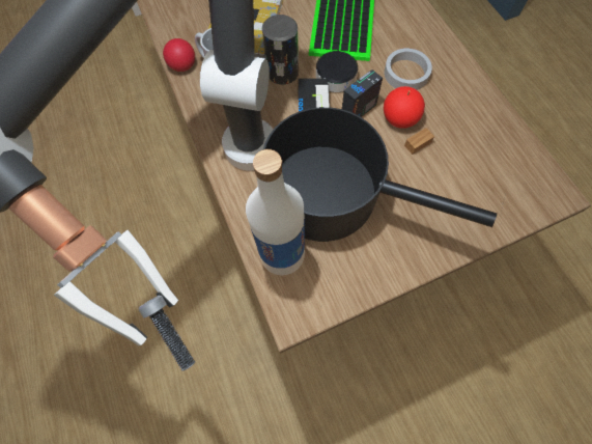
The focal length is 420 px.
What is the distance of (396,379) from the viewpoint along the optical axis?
4.373 feet

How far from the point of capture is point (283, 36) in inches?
29.54

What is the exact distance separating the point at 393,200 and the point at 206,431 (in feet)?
3.190

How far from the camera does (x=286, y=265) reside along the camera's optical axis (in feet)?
2.149

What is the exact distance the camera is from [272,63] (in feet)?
2.658

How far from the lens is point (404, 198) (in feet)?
2.064

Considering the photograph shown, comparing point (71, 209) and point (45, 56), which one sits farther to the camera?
point (71, 209)

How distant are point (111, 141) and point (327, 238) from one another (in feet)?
4.361

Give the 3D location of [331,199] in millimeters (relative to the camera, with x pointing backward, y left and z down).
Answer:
(-752, -64, -40)

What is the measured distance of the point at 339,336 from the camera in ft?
4.557

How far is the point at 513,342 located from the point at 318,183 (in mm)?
1020

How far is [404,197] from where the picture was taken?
628 mm

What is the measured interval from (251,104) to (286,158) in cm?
18.5

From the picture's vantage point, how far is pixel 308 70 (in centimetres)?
87.6

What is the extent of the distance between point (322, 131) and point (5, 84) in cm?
47.2

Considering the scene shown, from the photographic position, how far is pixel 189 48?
83.8cm

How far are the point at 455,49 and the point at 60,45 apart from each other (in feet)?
2.527

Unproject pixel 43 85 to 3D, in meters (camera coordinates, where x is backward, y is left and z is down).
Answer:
(-0.433, 0.257, -0.139)

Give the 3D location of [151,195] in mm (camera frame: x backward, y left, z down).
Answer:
(-1612, 548, -101)
